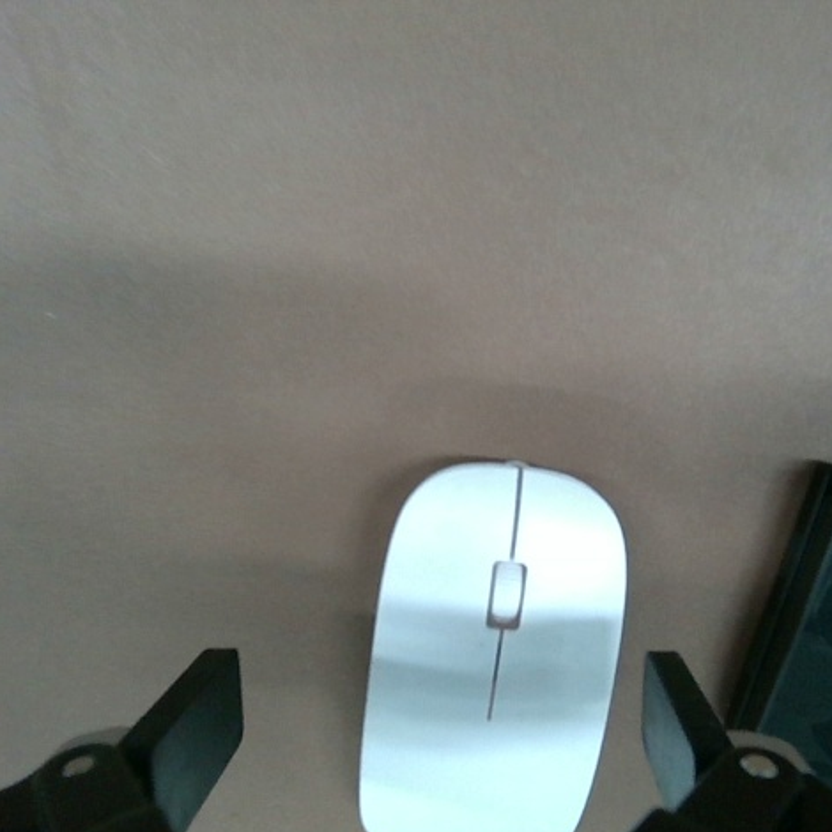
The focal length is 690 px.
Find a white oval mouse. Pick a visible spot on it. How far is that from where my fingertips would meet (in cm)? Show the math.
Where the fingertips would meet: pixel (442, 691), depth ≈ 16.4 cm
White oval mouse: pixel (501, 602), depth ≈ 14.9 cm
Ahead = object depth − fingertip depth = 14.9 − 16.4 = -1.5 cm
Right of the fingertips ≈ 1.4 cm
Down from the fingertips ≈ -2.5 cm
Straight-line distance = √(ahead² + right² + down²) = √((-1.5)² + 1.4² + (-2.5)²) = 3.2 cm
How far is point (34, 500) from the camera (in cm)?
16.6
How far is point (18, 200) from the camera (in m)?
0.151
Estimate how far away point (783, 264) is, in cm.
15.7
